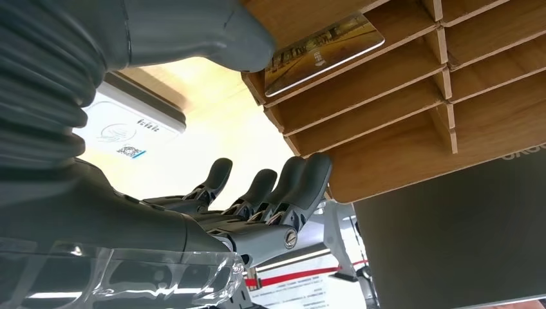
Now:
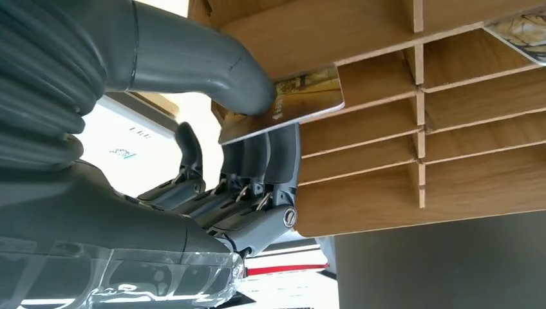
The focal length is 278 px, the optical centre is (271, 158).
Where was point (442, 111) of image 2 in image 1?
[463, 46]
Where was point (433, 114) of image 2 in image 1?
[454, 51]
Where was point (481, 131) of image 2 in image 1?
[505, 63]
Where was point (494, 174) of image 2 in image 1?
[519, 112]
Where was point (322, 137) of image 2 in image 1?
[345, 92]
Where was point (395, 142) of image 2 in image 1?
[418, 89]
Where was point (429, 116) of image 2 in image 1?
[450, 53]
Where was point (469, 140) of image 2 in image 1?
[493, 73]
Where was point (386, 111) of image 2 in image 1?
[407, 56]
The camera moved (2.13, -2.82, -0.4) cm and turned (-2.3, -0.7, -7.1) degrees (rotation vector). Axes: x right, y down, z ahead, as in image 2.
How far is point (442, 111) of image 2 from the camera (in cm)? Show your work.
In image 1: (463, 46)
Lens distortion: small
Without the rotation = (463, 46) rotated by (2.3, 0.7, 7.1) degrees = (485, 57)
Parallax in y = 57 - 111 = -54 px
Pixels from centre = 57 - 158 = -101 px
Depth = (focal length * move down - pixels from centre * move ahead) / parallax = (278 * (-2.82) - (-101) * (-0.4)) / (-54) = (-783.96 - 40.4) / (-54) = -824.36 / (-54) = 15.3 cm
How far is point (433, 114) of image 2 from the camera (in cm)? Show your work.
In image 1: (454, 51)
Lens distortion: small
Without the rotation = (454, 51) rotated by (2.3, 0.7, 7.1) degrees = (475, 61)
Parallax in y = 61 - 114 = -53 px
Pixels from centre = 61 - 158 = -97 px
Depth = (focal length * move down - pixels from centre * move ahead) / parallax = (278 * (-2.82) - (-97) * (-0.4)) / (-53) = (-783.96 - 38.8) / (-53) = -822.76 / (-53) = 15.5 cm
